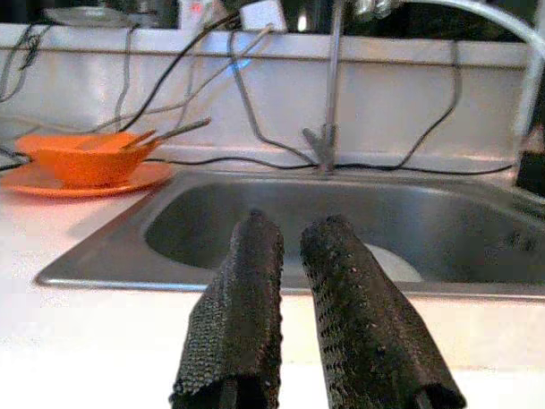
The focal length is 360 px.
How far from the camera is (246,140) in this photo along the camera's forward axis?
2.224 ft

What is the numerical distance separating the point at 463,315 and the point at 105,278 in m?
0.247

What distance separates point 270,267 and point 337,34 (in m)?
0.575

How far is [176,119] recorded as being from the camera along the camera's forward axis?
2.121 ft

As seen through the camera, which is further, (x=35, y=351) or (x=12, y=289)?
(x=12, y=289)

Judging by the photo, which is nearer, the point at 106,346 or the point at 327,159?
the point at 106,346

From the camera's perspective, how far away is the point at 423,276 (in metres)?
0.590

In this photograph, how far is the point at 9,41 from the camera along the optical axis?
61.4 cm

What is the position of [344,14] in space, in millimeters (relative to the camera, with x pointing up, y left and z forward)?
(303, -114, 572)

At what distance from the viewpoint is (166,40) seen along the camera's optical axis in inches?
23.91

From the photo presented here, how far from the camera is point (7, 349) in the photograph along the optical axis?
0.187 meters

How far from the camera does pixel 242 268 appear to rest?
73 mm

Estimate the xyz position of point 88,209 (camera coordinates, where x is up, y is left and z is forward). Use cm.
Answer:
(-0.6, 21.3, 41.1)

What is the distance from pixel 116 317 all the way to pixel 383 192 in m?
0.483

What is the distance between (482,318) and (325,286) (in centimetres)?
20.7

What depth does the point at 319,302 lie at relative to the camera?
0.274 feet

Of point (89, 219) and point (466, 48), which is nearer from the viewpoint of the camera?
point (89, 219)
